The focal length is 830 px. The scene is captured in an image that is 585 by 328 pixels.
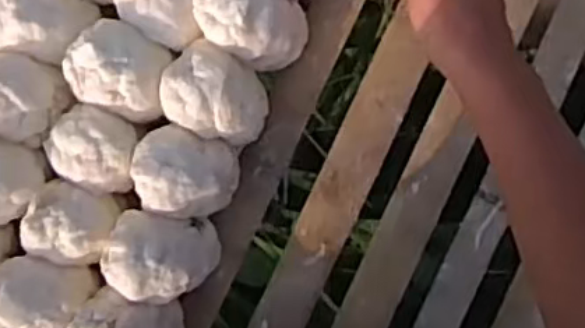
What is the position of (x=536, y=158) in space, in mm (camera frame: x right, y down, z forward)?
(144, -3, 514)

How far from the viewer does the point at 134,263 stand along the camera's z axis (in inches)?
23.35

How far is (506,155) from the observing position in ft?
1.742

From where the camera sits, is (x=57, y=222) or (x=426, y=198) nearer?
(x=57, y=222)

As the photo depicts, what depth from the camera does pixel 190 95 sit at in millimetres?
605

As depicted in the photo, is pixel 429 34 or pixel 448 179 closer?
pixel 429 34

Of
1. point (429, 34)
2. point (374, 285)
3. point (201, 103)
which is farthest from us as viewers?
point (374, 285)

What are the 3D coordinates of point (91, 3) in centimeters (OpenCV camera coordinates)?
(-16.4, -13.1, 66.1)

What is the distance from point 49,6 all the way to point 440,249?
1.186 feet

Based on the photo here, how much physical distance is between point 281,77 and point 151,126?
0.383 feet

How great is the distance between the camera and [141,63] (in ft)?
2.011

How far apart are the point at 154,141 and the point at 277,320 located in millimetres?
177

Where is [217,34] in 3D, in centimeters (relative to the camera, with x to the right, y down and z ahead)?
(-5.7, -9.7, 61.5)

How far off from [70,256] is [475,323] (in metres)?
0.323

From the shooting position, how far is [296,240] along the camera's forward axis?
0.680 metres

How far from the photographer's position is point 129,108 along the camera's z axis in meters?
0.623

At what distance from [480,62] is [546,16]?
0.194m

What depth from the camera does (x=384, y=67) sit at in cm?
68.8

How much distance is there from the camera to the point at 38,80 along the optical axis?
0.620 meters

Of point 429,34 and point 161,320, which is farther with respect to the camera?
point 161,320

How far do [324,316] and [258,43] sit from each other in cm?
22.4

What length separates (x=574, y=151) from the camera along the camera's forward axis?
0.510 meters

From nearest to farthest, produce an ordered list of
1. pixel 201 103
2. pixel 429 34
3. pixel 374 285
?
pixel 429 34
pixel 201 103
pixel 374 285
